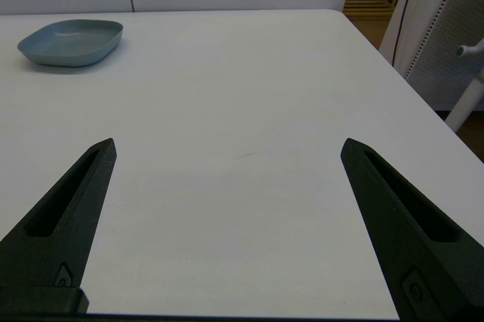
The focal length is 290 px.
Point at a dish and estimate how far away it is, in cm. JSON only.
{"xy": [70, 40], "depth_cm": 51.8}
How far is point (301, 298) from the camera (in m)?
0.225
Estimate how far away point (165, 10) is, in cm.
60.4
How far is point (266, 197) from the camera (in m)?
0.286
